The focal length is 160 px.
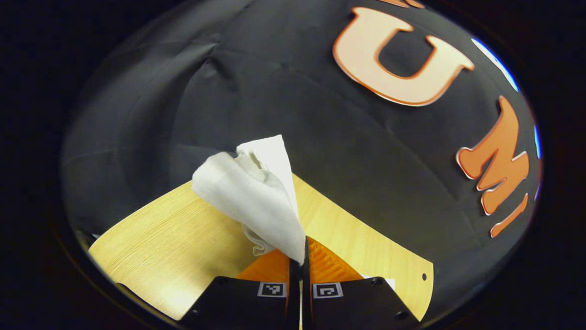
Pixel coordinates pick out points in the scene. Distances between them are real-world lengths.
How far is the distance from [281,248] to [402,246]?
0.72m

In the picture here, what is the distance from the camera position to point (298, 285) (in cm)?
6.6

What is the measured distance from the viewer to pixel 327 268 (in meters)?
0.08

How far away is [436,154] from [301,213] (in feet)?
1.54

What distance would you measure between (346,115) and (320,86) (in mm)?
119

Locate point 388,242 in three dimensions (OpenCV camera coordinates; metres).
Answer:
(0.392, 0.361, 0.499)

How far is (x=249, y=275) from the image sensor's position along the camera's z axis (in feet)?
0.24

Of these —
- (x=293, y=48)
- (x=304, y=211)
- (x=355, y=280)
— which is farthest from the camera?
(x=304, y=211)

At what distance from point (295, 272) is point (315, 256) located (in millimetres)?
24

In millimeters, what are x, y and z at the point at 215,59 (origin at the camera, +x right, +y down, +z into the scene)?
(-240, -363, 342)

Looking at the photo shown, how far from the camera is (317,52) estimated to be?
33.5 cm

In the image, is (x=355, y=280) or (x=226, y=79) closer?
(x=355, y=280)

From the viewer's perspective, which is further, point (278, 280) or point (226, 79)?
point (226, 79)

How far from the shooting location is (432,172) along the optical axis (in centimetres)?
36.0

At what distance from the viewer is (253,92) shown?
44.8 centimetres

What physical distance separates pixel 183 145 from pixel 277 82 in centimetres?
39.6

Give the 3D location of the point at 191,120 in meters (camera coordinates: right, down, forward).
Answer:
(-0.335, -0.167, 0.435)

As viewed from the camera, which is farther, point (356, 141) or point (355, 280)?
point (356, 141)

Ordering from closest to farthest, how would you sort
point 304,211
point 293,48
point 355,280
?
point 355,280
point 293,48
point 304,211

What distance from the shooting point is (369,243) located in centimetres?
46.1

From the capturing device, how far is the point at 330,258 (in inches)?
3.71

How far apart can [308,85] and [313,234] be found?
48.0cm

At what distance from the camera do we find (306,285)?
0.217ft
